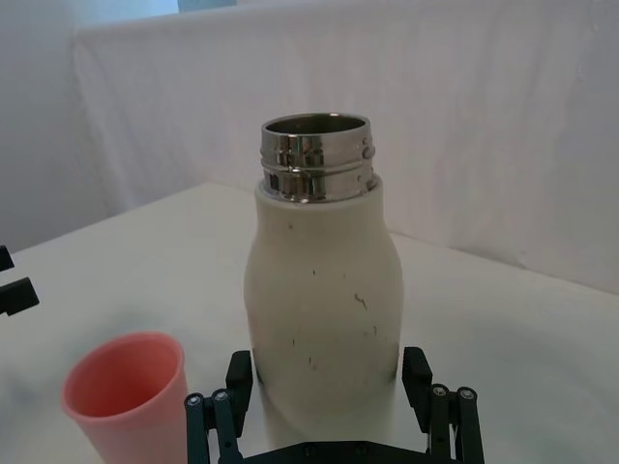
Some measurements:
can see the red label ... NO
pixel (248, 109) z-depth (centimeters) ... 61.9
pixel (170, 215) observed depth (centimeters) ... 65.5
